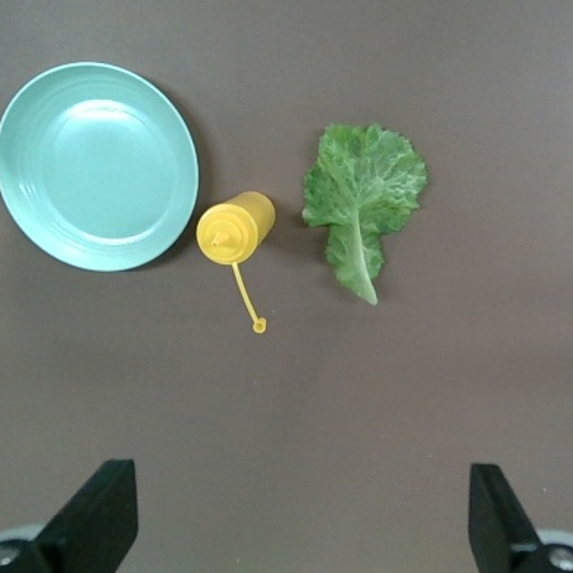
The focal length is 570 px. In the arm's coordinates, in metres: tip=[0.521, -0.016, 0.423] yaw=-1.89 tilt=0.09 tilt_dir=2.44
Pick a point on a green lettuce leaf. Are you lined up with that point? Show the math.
Green lettuce leaf: at (363, 185)
Where the gripper would land: (344, 250)
Offset right in the picture ≈ 0.019 m
Offset up in the picture ≈ 0.062 m
Picture right, in the arm's axes = (cos(yaw), sin(yaw)) = (cos(-1.89), sin(-1.89)) = (-0.314, -0.949)
Picture up, in the arm's axes = (-sin(yaw), cos(yaw)) = (0.949, -0.314)
Move = offset right × picture right + offset up × picture up = 0.019 × (-0.314, -0.949) + 0.062 × (0.949, -0.314) = (0.053, -0.037) m
New position = tip + move = (0.521, -0.016) + (0.053, -0.037) = (0.574, -0.053) m
Length of the move = √(0.053² + (-0.037)²) = 0.065 m
Lined up (within 0.02 m)? 0.065 ≥ 0.02, so no
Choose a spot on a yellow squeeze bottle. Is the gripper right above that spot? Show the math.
Yellow squeeze bottle: at (232, 226)
Where the gripper would land: (344, 250)
Offset right in the picture ≈ -0.080 m
Offset up in the picture ≈ 0.040 m
Picture right, in the arm's axes = (cos(yaw), sin(yaw)) = (cos(-1.89), sin(-1.89)) = (-0.314, -0.949)
Picture up, in the arm's axes = (-sin(yaw), cos(yaw)) = (0.949, -0.314)
Move = offset right × picture right + offset up × picture up = -0.080 × (-0.314, -0.949) + 0.040 × (0.949, -0.314) = (0.063, 0.063) m
New position = tip + move = (0.521, -0.016) + (0.063, 0.063) = (0.584, 0.047) m
Length of the move = √(0.063² + 0.063²) = 0.089 m
Lined up (within 0.02 m)? 0.089 ≥ 0.02, so no
